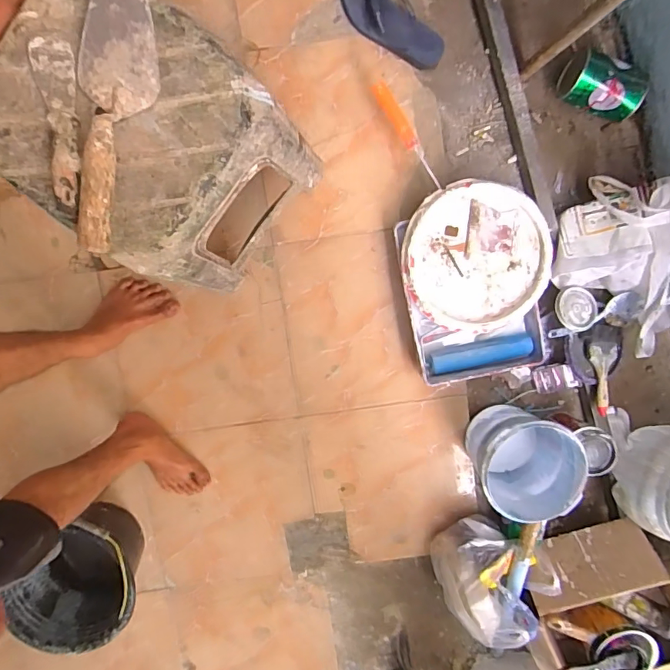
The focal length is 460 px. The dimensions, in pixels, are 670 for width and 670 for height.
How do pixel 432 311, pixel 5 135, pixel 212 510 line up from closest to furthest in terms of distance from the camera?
pixel 5 135, pixel 432 311, pixel 212 510

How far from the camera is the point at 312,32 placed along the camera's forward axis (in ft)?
3.18

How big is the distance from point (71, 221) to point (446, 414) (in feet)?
2.86

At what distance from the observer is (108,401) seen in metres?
1.10

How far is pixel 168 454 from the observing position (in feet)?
3.42

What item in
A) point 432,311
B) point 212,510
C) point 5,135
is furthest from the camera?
point 212,510

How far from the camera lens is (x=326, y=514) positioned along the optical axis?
114.0 cm

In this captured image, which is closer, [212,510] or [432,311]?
[432,311]

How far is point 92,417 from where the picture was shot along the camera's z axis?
3.623 ft

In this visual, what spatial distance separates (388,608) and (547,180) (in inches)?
43.56

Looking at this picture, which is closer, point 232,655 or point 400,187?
point 400,187

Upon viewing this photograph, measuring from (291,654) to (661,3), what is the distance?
66.08 inches

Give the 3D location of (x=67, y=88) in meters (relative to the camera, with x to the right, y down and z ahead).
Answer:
(-0.294, -0.270, 0.507)

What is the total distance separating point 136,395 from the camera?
1.09 meters

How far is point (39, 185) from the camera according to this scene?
1.723 ft

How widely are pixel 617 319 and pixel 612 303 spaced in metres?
0.04

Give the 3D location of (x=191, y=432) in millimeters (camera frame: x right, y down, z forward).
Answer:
(-342, 232, 1102)

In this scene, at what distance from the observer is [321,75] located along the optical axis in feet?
3.22

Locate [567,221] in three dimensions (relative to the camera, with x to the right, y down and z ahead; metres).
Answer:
(0.510, -0.250, 1.015)

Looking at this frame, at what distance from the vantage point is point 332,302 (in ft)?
3.46

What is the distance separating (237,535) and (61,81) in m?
1.01

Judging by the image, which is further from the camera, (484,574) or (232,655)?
(232,655)

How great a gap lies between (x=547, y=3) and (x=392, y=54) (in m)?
0.34
